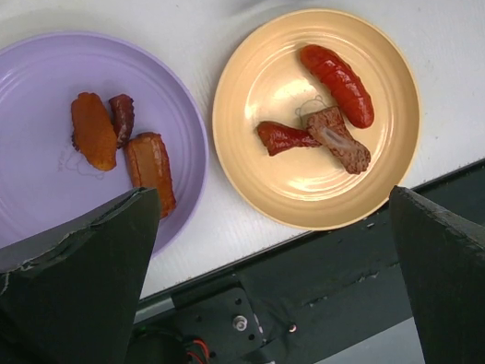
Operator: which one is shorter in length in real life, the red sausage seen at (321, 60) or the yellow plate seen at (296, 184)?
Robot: red sausage
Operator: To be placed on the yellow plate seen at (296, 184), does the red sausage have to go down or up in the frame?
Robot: down
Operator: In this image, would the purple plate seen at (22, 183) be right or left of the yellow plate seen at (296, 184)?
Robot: left
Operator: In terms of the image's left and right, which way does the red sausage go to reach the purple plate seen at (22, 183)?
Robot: left
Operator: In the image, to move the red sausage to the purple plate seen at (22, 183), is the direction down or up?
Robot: down
